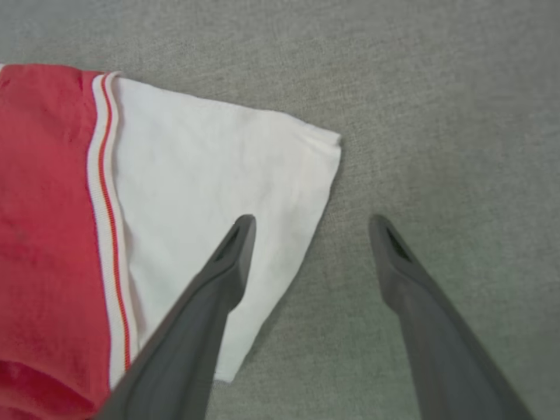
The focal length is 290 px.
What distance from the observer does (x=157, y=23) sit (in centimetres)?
16.5

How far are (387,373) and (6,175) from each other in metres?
0.228

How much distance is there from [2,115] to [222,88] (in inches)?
5.36

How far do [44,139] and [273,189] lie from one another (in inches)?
5.24

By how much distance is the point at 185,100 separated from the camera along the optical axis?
0.150m

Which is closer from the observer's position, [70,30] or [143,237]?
[143,237]

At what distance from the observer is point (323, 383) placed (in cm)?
12.9

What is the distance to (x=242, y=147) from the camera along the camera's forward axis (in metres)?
0.138

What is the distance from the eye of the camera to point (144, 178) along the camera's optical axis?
0.152m

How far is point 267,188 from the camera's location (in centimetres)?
13.5

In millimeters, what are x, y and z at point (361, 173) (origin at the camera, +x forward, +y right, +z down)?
(129, 38, -17)

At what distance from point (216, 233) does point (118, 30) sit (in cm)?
13.9

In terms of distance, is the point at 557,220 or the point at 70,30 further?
the point at 70,30

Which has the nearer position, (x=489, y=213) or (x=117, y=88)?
(x=489, y=213)

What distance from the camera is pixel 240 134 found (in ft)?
0.453

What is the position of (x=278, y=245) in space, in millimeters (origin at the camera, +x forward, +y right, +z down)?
(134, -1, 16)

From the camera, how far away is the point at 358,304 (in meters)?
0.127

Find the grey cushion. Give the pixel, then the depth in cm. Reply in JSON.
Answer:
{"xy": [490, 116], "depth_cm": 11.9}
